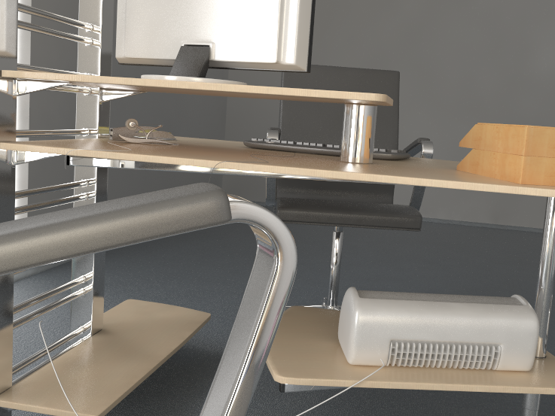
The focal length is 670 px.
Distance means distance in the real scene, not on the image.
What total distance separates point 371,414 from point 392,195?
103 cm

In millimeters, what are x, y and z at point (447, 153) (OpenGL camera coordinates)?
(1463, 473, -5702)

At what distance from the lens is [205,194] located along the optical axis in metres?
0.40

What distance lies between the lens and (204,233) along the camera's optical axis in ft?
14.9

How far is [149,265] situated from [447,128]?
3.18 meters

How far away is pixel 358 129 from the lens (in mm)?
1576

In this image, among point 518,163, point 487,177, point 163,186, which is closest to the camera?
point 518,163

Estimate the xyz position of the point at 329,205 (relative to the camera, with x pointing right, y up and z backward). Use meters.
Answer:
(0.17, 0.01, -2.24)

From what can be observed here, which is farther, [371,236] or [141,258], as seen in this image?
[371,236]

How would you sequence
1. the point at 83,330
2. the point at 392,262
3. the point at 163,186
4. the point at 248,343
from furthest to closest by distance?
the point at 163,186 > the point at 392,262 > the point at 83,330 > the point at 248,343

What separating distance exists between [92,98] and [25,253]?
1650 millimetres

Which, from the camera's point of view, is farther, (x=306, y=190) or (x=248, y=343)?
(x=306, y=190)

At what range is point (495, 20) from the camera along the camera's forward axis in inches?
216

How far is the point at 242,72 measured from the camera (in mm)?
6006

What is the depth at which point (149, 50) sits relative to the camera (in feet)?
5.27

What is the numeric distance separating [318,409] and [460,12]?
4469 mm

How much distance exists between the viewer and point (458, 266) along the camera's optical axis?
4006 millimetres

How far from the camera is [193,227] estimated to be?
1.31 ft

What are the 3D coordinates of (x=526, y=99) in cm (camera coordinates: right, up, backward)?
(208, 91, -551)

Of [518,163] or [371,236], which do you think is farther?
[371,236]

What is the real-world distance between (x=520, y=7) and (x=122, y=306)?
448 cm

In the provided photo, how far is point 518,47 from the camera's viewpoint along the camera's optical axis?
5477 mm

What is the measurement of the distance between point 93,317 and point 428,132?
4248 millimetres
